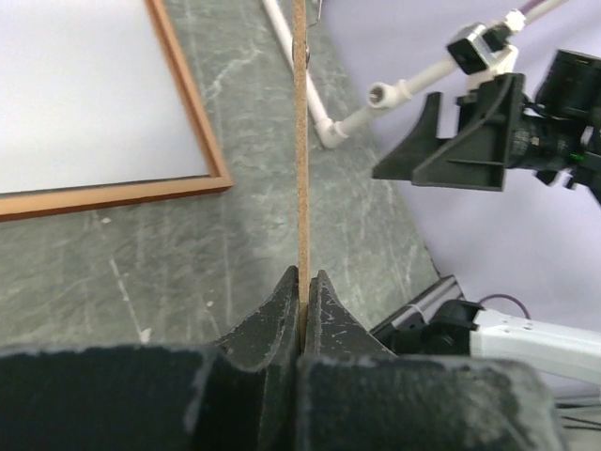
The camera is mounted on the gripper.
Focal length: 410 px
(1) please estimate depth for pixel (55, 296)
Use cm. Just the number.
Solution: 38.1
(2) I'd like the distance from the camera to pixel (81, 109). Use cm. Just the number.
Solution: 46.3
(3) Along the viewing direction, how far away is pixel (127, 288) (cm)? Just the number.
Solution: 42.3
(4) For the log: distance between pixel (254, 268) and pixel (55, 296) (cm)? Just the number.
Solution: 22.3
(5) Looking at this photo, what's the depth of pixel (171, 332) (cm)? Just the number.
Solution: 43.4
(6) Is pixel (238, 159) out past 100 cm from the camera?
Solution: No.
